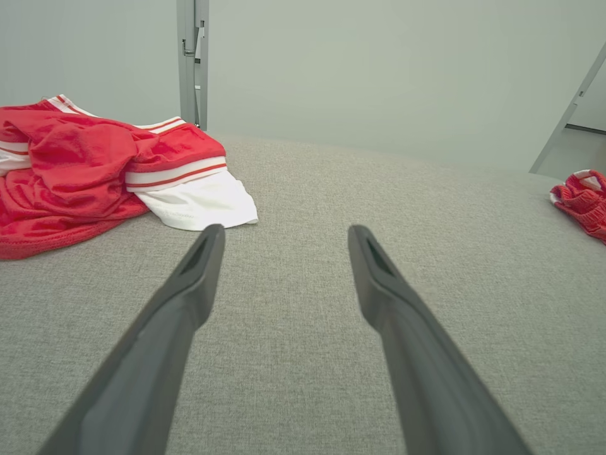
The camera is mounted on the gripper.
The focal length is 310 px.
camera to the garment at (68, 170) distance pls
Answer in a sentence.
Relative to the camera, the garment at (68, 170) sits at a depth of 23.6 centimeters.

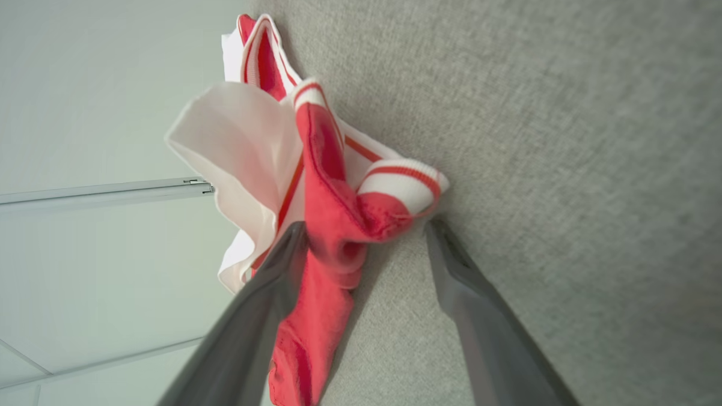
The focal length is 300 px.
camera to the spot at (109, 87) distance pls
Answer in a sentence.
Relative to the camera, the spot at (109, 87) sits at a depth of 55.7 centimeters.

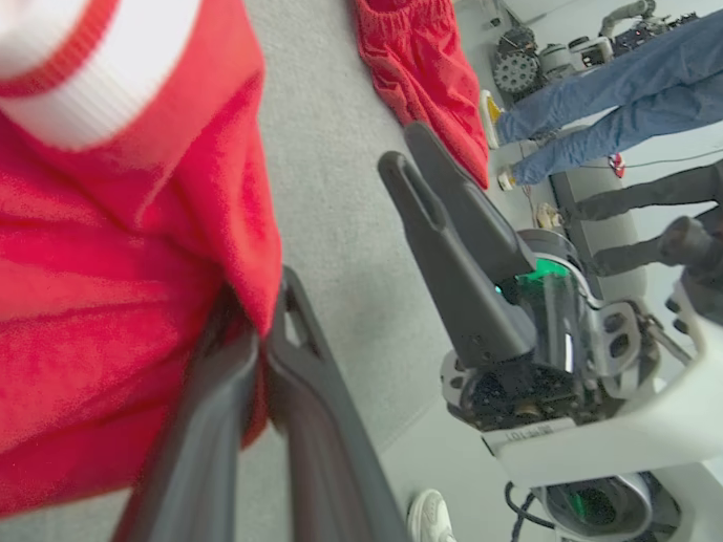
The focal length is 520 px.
camera to the spot at (345, 281) distance pls
Answer in a sentence.
Relative to the camera, the spot at (345, 281) sits at a depth of 26.3 centimeters.

